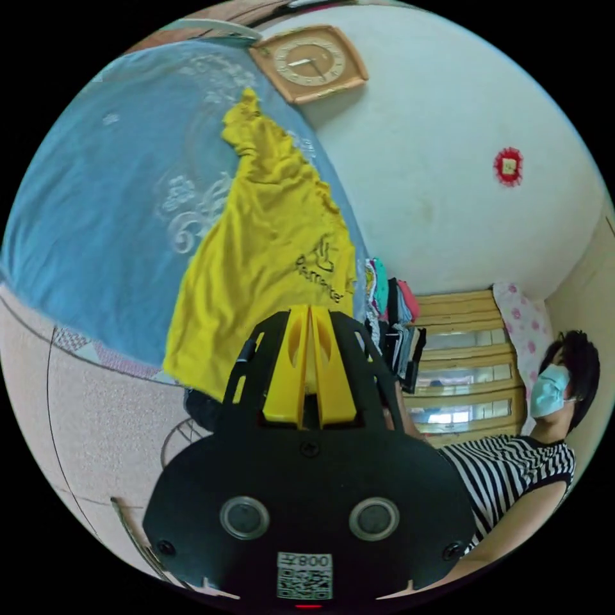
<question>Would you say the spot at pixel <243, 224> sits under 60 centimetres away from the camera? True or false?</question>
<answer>true</answer>
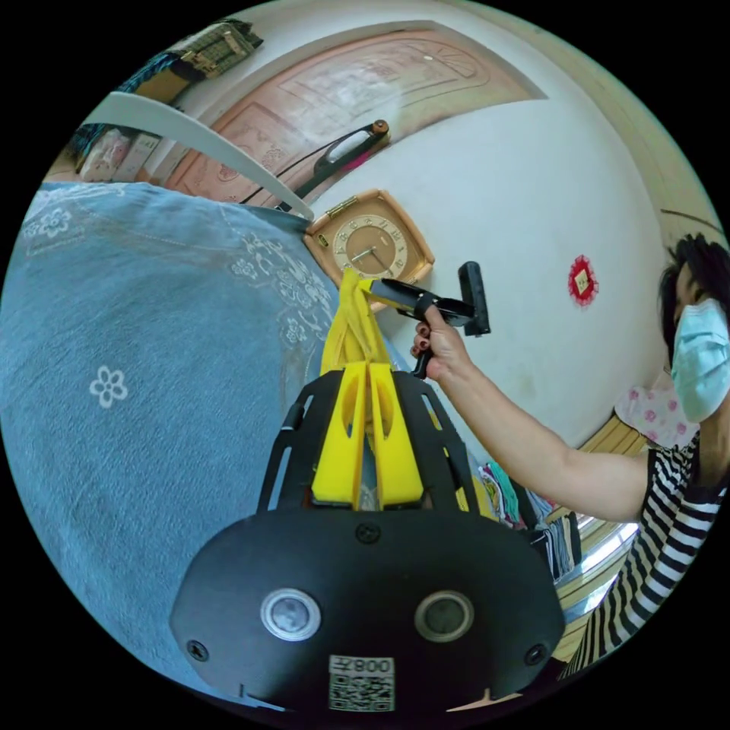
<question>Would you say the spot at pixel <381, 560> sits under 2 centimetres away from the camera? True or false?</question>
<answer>false</answer>
